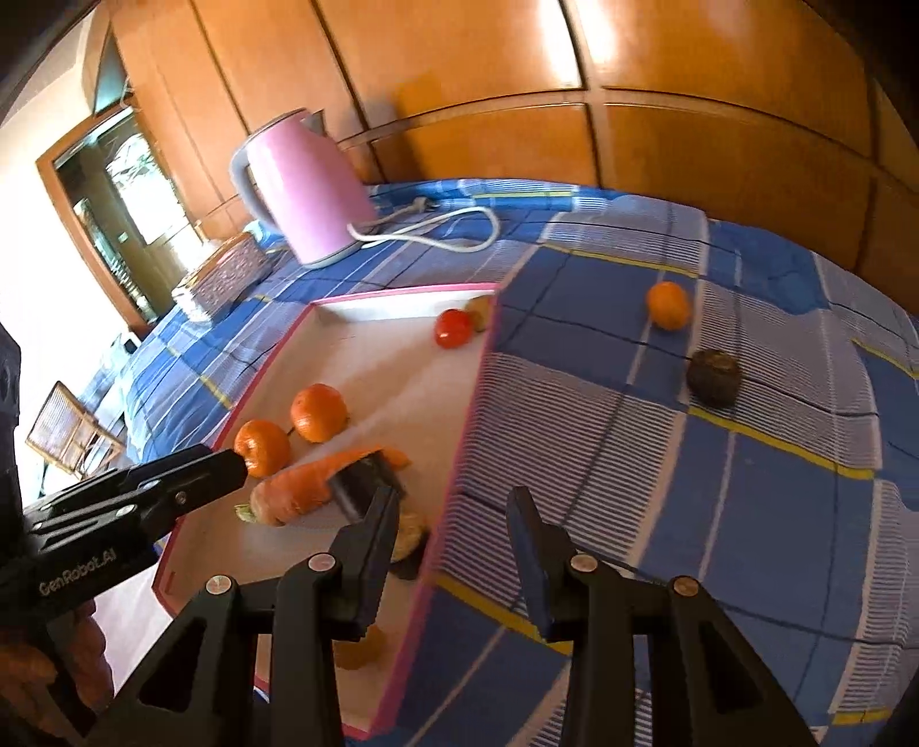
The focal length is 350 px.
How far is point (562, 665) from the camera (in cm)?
12.0
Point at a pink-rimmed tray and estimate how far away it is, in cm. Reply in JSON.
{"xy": [406, 390], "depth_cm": 25.4}
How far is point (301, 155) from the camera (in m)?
0.360
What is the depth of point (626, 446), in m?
0.187
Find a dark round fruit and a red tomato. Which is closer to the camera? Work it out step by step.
Dark round fruit: at (713, 374), depth ~ 17.7 cm
Red tomato: at (454, 325), depth ~ 25.6 cm
Comparison: 17.7 < 25.6
Answer: dark round fruit
